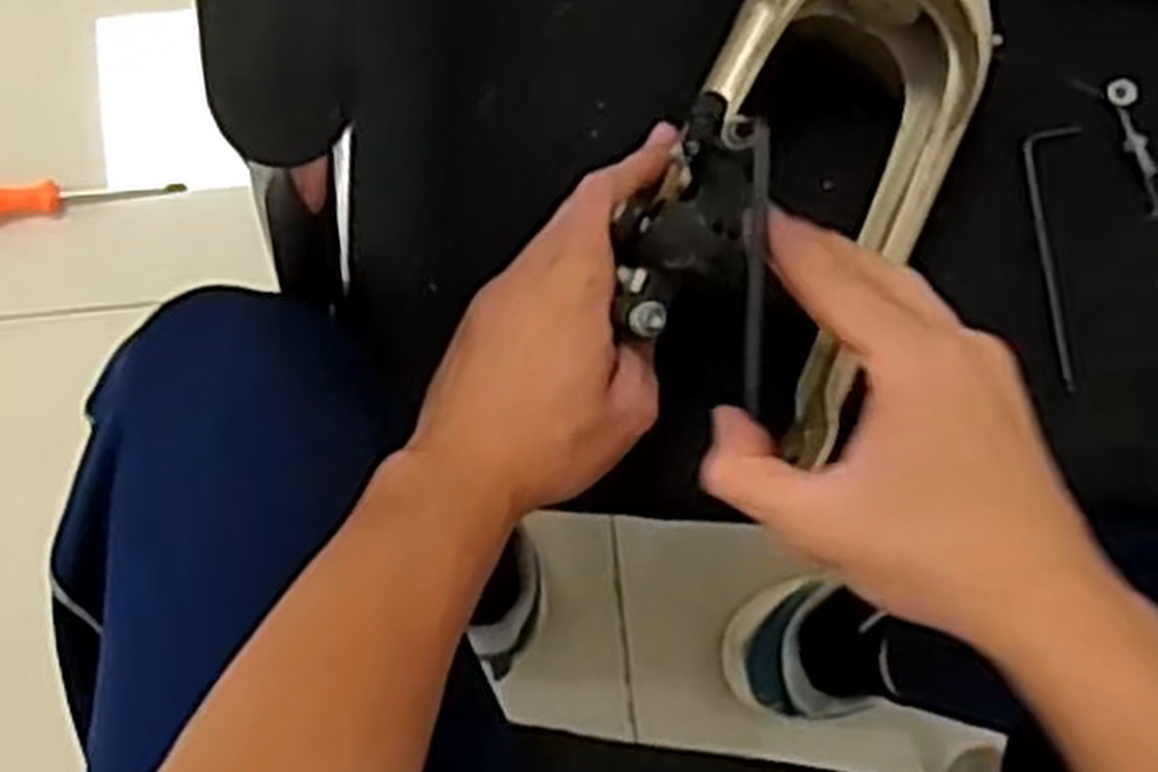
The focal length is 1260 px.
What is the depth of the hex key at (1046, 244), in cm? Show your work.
Endpoints: (1068, 123), (1063, 391)
Actual span ~ 11.0 cm
Span in the image = sqrt((1068 - 1063)**2 + (391 - 123)**2) = 268 px
Depth = focal length * actual span / span in the image = 1260 * 11.0 / 268 = 51.7 cm
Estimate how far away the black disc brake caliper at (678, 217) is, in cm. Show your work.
Endpoints: (713, 93), (620, 340)
Actual span ~ 9.6 cm
Span in the image = sqrt((713 - 620)**2 + (340 - 93)**2) = 264 px
Depth = focal length * actual span / span in the image = 1260 * 9.6 / 264 = 45.8 cm
